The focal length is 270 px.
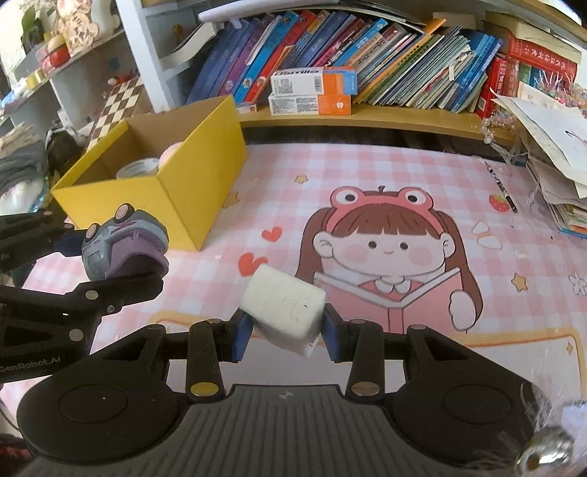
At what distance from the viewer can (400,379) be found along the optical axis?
0.194 m

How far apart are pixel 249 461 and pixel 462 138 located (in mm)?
613

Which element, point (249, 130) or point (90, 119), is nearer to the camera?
point (249, 130)

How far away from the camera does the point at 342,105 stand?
0.420 m

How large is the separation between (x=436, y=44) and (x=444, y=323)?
45.0 cm

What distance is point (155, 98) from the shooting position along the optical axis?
0.431m

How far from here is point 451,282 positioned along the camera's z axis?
25.1 centimetres

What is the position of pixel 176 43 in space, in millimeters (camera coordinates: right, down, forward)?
(-246, -457, 464)

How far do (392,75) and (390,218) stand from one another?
0.292 meters

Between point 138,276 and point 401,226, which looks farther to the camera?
point 401,226

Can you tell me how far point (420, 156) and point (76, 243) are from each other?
468 mm

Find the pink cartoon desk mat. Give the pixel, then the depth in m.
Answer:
(367,176), 0.378 m

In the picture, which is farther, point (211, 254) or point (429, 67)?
point (429, 67)

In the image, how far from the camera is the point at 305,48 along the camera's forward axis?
1.315 ft

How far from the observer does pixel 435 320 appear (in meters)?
0.229

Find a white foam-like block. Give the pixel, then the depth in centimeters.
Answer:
(284,308), 12.2 centimeters

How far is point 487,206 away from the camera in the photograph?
12.16 inches

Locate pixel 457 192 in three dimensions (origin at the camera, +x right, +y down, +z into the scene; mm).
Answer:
(249, -75, 333)

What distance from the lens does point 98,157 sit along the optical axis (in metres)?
0.379
